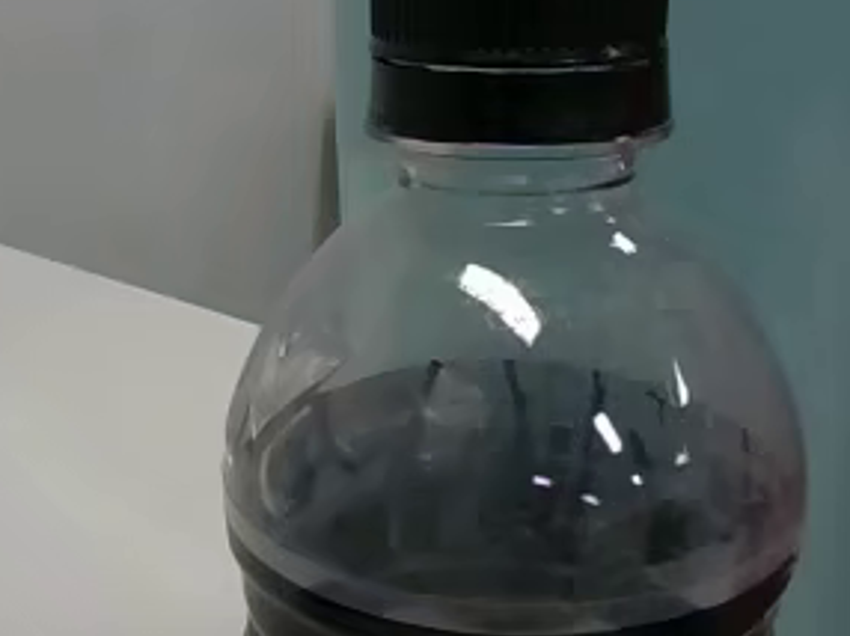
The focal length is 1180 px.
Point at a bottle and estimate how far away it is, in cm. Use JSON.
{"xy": [512, 533], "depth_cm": 11.1}
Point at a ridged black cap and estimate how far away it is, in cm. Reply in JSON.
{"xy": [462, 19], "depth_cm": 10.9}
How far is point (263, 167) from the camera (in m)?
1.72
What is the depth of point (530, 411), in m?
0.11
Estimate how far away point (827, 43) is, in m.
0.17
